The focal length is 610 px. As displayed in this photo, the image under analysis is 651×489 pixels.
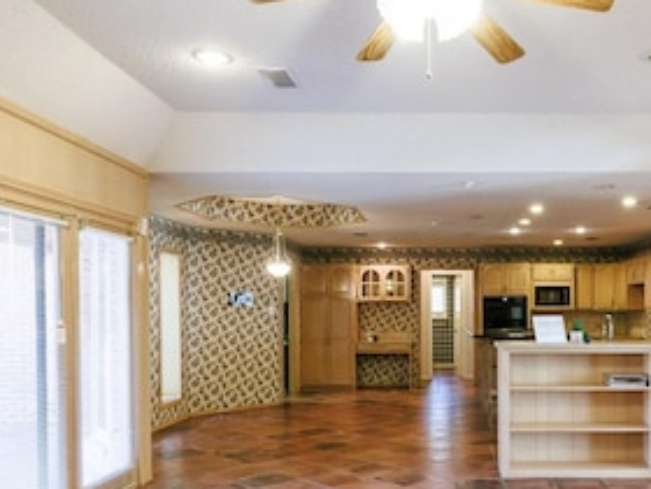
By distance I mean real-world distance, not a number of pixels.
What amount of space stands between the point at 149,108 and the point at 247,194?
1.52m

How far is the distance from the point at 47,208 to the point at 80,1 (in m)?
1.21

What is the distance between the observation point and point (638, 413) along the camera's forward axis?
4398 millimetres

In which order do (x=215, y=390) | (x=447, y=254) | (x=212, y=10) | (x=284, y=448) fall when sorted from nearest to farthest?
(x=212, y=10)
(x=284, y=448)
(x=215, y=390)
(x=447, y=254)

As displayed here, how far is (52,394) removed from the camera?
13.1 ft

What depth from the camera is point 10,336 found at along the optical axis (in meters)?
3.69

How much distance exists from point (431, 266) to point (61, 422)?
23.9ft

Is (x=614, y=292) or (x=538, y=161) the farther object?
(x=614, y=292)

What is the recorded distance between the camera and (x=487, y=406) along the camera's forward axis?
7218mm

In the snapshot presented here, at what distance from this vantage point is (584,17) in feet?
9.80

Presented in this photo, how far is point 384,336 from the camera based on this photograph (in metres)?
10.5

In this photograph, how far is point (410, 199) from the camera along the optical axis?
6108mm

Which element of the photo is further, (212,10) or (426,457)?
(426,457)

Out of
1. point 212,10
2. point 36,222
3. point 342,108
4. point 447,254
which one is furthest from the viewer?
point 447,254

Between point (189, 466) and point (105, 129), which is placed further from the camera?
point (189, 466)

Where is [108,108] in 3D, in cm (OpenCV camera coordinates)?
(-130, -82, 436)

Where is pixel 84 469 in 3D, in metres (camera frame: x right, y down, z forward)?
(-1.53, 1.50, 4.23)

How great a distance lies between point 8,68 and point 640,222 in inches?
255

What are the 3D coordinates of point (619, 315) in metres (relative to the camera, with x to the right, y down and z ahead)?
(4.90, 1.16, 9.25)

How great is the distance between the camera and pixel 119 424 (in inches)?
186

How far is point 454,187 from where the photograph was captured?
5474mm

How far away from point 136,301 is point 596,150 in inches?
145

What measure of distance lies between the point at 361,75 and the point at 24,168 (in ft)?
6.44
